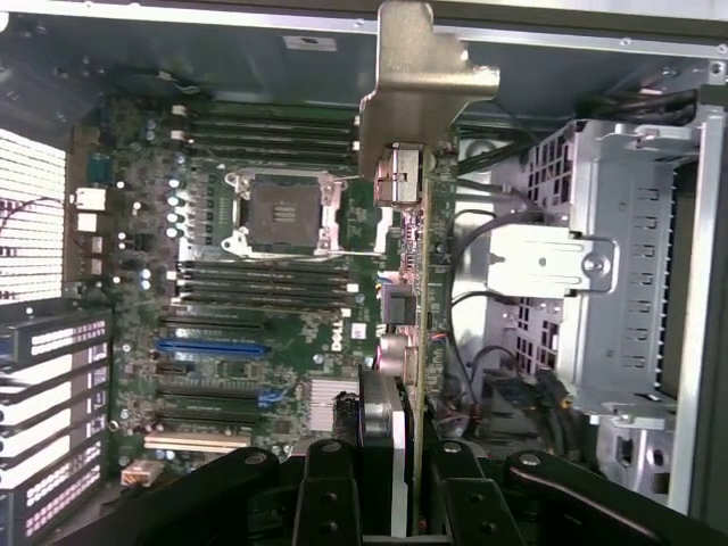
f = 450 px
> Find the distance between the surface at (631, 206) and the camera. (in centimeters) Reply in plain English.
The estimated depth of the surface at (631, 206) from the camera is 29.9 cm.
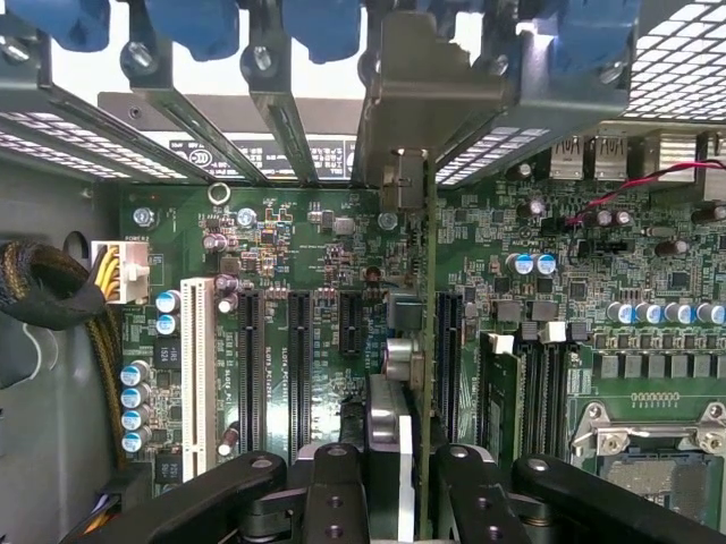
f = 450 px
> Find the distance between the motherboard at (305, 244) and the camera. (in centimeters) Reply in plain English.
The estimated depth of the motherboard at (305, 244) from the camera is 18.6 cm.
